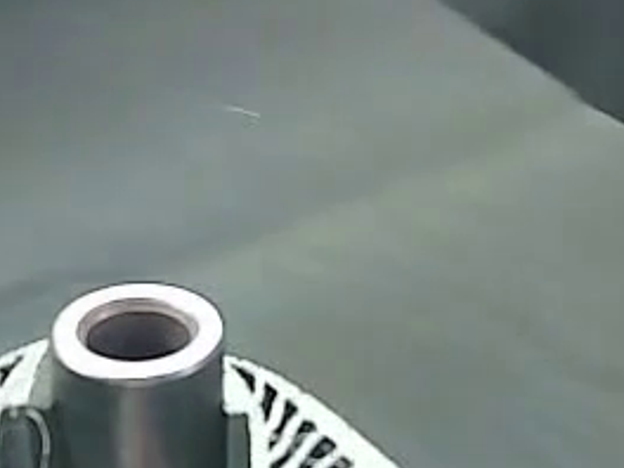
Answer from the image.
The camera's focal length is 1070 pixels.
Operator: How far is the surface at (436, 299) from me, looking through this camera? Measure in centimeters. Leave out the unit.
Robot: 41.9
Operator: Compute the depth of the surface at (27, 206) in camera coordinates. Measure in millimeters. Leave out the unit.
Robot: 380
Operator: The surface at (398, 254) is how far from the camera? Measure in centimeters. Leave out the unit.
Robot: 43.1
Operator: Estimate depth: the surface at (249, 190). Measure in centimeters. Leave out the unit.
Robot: 43.1
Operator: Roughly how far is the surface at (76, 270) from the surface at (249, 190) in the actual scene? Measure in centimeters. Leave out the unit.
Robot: 9.1
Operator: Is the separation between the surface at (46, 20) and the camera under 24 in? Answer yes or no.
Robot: yes
